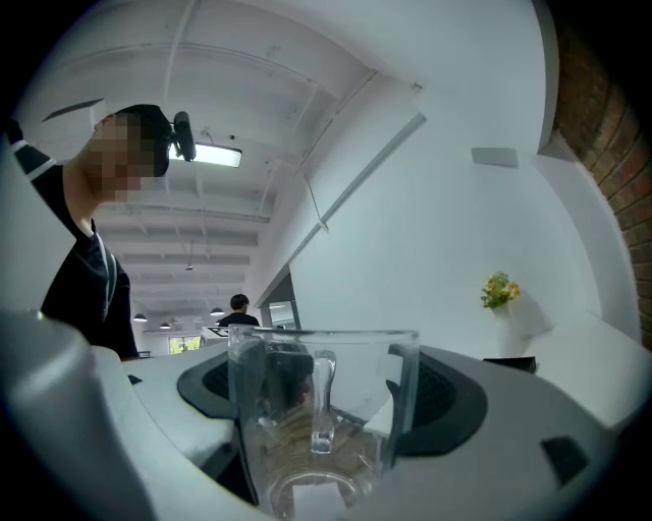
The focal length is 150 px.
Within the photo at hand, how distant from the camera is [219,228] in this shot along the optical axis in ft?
9.883

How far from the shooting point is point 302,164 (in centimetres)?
183.7

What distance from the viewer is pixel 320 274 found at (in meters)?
1.619

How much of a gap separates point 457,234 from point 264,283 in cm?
331.1

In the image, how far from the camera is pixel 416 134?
2.551ft

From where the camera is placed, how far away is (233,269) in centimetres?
468.1

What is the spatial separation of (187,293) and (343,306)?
19.730 feet

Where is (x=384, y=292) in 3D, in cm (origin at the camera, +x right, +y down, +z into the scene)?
(39.4, 21.5, 100.7)

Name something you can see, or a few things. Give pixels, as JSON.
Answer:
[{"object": "cup", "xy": [321, 408]}]

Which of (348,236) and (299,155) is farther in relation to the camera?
(299,155)

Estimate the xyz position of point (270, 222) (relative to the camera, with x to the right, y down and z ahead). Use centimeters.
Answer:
(-111.4, -77.0, 288.8)

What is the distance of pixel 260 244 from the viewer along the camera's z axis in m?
3.534

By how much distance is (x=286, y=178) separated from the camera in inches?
88.48

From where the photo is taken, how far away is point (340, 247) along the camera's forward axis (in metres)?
1.371

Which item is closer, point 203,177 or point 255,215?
point 203,177

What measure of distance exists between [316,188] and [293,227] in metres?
0.623

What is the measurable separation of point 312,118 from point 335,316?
2.284 metres

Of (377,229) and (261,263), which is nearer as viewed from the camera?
(377,229)
